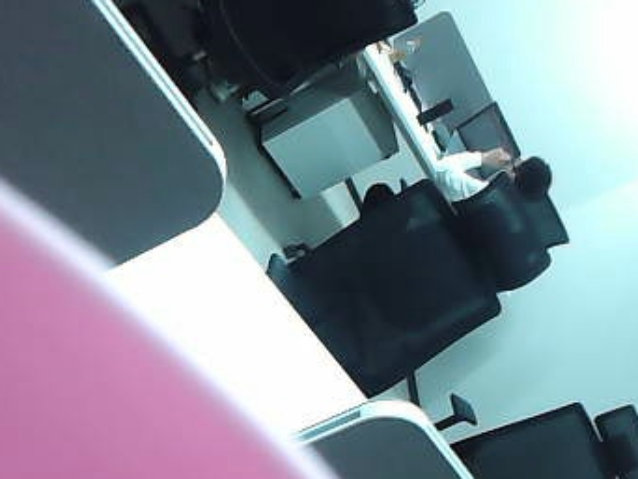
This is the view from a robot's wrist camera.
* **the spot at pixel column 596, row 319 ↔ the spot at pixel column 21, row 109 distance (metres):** 4.14
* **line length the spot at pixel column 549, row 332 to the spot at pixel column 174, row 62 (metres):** 2.27
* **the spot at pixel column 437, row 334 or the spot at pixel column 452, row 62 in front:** spot at pixel column 437, row 334
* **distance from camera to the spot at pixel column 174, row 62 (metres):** 3.76
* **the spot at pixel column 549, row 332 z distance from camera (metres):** 4.33
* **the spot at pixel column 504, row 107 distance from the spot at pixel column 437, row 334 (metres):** 3.05
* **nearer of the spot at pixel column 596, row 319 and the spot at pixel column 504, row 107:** spot at pixel column 596, row 319
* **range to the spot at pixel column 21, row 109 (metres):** 0.44
